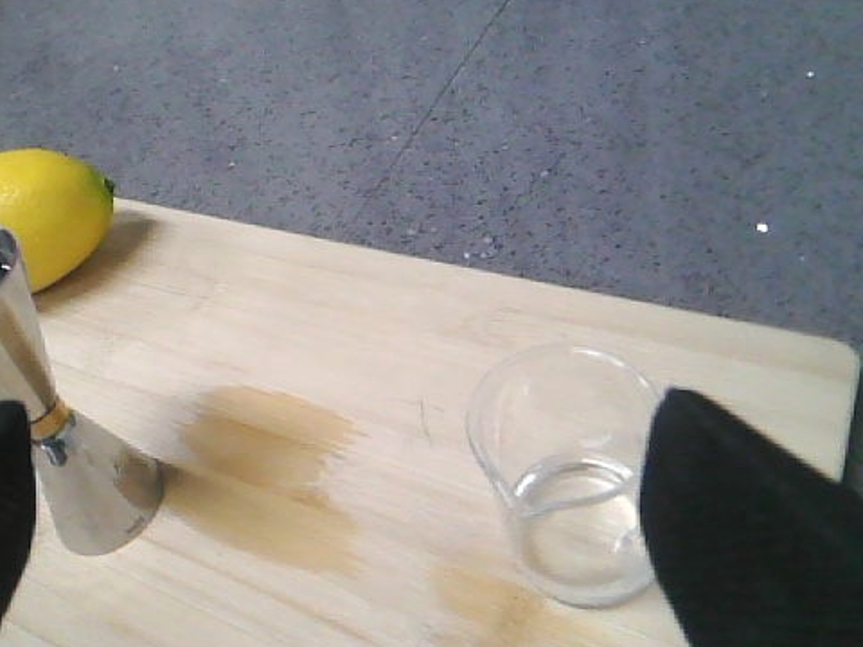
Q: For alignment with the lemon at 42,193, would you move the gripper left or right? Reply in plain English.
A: The side of the gripper that the lemon at 42,193 is on is the left.
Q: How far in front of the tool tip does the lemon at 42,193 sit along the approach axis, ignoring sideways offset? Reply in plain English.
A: The axial distance from the jaws to the lemon at 42,193 is 10.5 inches.
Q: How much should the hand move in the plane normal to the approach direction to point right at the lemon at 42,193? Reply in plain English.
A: To line the gripper up with the lemon at 42,193 in its own frame, it should move 5.2 inches left and 2.1 inches down.
